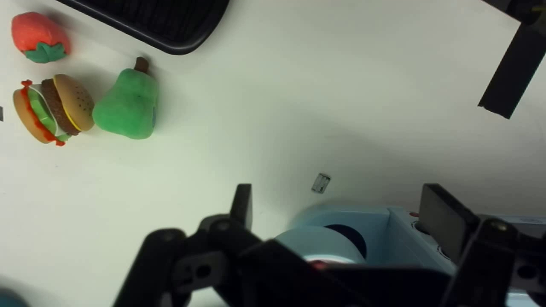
(1) Depth of pixel (493, 233) from the viewer in millimeters? Just the number.
Solution: 109
(2) What's the distance to pixel (71, 78) from the camera position in millimeters? Just the number.
Solution: 352
(3) From where this photo was taken, how far away is pixel (508, 78) in millimeters? Just the number.
Solution: 411
(4) How much distance lies between pixel (508, 78) and pixel (71, 78), point to point in millimeters? Just the number.
Solution: 539
(5) Range to pixel (183, 87) in millimeters? Just the number.
Solution: 394
(6) In this picture, how far from the camera is pixel (120, 159) in millimeters? Just the number.
Solution: 413
